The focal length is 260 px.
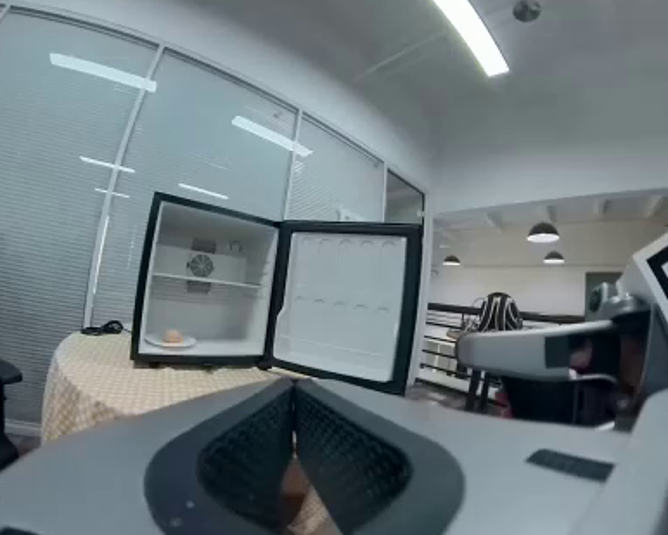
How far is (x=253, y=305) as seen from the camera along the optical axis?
868mm

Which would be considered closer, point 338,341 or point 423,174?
point 338,341

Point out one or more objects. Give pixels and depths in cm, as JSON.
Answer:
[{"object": "plate", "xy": [175, 340], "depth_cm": 65.9}]

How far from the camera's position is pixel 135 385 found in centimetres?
46.7

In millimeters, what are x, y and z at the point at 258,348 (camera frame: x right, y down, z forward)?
(-238, 269, 808)

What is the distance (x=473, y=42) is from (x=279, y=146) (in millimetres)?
1697

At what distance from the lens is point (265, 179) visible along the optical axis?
1648mm

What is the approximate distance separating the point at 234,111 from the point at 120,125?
2.411 feet

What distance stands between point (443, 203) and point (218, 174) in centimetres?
286.2

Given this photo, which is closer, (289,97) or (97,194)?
(97,194)

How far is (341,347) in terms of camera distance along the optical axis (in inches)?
28.45

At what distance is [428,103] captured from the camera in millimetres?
3194

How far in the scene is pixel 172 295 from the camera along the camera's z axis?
78.5 centimetres

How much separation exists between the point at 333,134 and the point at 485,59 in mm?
1415

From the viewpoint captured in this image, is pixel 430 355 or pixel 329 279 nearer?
pixel 329 279

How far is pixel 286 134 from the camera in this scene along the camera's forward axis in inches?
69.58

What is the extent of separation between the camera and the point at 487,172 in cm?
296.5

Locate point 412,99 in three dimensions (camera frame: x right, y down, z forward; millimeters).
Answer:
(1092, -2144, 3038)
